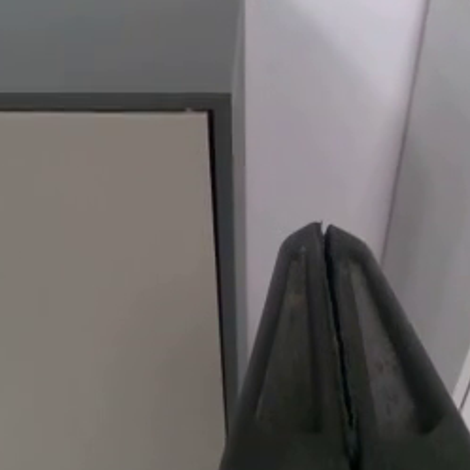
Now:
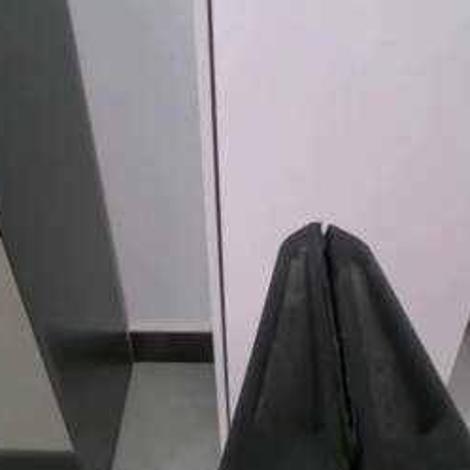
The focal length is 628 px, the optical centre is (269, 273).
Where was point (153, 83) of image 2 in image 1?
[322, 202]
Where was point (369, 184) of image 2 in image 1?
out of view
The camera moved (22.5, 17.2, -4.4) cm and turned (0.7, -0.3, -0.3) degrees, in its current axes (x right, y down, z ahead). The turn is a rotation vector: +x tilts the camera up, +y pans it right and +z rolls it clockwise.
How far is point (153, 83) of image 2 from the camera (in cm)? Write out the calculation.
Same point in image 1: (322, 202)
Lens distortion: small
With the camera's turn undone = (322, 202) rotated by (-0.7, 0.3, 0.3) degrees = (326, 210)
Disparity in x = 326 − 153 = 173 px
Pixels from centre = 326 − 269 = 57 px
Depth = (focal length × move right − pixels from centre × move ahead) / disparity = (628 × 22.5 − 57 × (-4.4)) / 173 = (14130 − (-250.8)) / 173 = 14380.8 / 173 = 83.1 cm
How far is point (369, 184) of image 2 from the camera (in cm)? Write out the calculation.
Same point in image 1: out of view, so can't triangulate
Depth ≈ 56.7 cm
